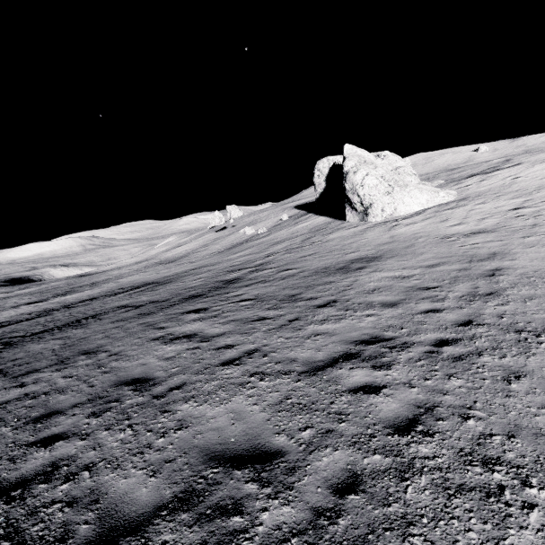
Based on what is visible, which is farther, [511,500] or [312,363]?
[312,363]

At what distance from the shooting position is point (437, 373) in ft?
17.4

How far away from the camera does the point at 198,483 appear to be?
375cm

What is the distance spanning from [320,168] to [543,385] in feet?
121

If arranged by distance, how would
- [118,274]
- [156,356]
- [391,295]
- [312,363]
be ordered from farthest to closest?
[118,274] > [391,295] > [156,356] > [312,363]

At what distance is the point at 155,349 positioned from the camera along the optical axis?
8848mm

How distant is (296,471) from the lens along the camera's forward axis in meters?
3.70

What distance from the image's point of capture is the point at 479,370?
523 cm

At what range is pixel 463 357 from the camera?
223 inches

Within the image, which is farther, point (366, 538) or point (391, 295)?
point (391, 295)

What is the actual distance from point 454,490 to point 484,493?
283 mm

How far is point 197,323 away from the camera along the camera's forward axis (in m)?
10.7

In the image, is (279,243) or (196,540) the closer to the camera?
(196,540)

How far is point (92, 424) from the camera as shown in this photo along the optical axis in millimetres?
5431

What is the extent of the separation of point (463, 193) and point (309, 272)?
59.9ft

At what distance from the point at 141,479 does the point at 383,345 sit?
529 cm

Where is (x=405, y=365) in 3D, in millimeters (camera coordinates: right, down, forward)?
(2635, 1851, 5726)

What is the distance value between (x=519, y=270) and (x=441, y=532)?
10065 mm

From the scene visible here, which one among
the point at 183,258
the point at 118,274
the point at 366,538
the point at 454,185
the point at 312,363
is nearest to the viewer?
the point at 366,538

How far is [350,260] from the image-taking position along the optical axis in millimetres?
15588

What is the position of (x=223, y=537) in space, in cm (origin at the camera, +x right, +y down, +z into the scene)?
(-52, 280, 303)

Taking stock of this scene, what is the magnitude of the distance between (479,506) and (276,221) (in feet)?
162

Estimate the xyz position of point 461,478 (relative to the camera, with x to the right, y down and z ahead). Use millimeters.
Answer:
(2164, 2349, 3304)
